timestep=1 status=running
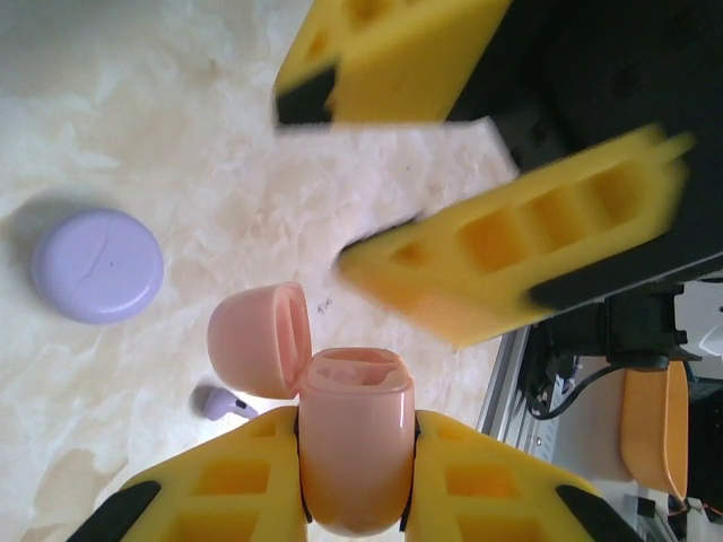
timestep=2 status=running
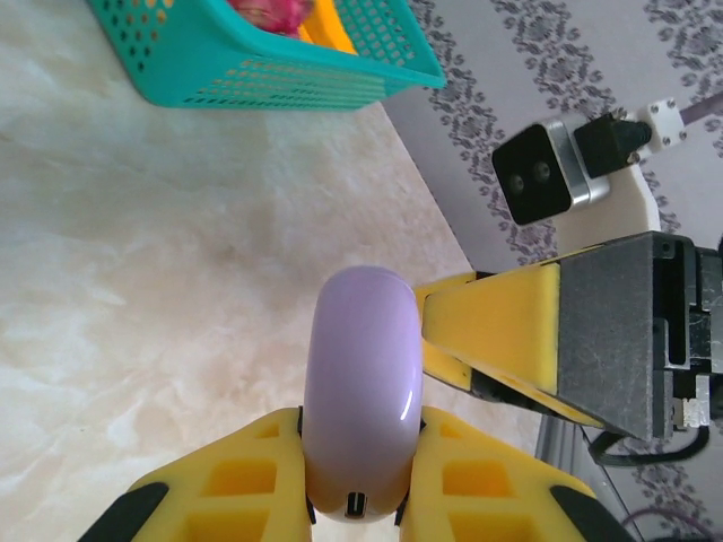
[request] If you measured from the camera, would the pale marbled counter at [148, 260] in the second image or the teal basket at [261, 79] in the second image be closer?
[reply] The pale marbled counter
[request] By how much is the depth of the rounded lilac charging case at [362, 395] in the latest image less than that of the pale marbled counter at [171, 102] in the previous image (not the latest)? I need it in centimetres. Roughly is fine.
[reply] 16 centimetres
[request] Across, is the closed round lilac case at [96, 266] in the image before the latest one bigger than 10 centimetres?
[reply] No
